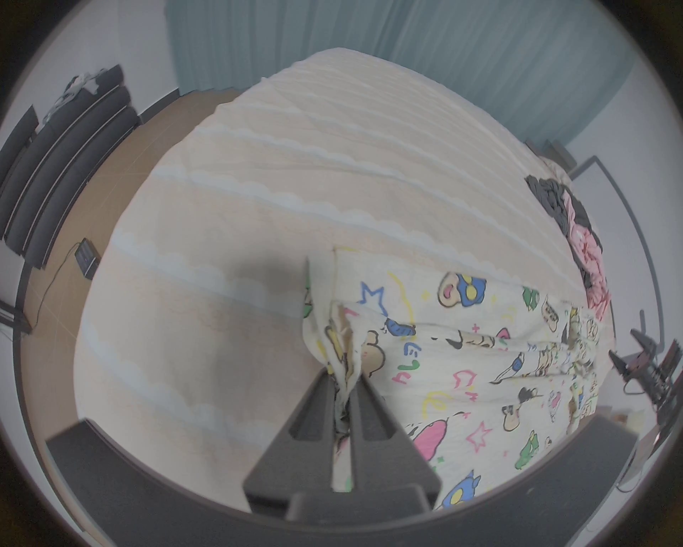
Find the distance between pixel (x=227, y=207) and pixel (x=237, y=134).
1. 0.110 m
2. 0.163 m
1
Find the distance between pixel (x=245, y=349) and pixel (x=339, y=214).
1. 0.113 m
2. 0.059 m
1
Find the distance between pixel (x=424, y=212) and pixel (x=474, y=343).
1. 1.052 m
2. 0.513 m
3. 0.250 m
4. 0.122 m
4
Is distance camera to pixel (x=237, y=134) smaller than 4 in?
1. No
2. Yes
1
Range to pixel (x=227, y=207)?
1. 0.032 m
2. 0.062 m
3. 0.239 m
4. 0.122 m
4
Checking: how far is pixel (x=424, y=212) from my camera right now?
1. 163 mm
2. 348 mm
1
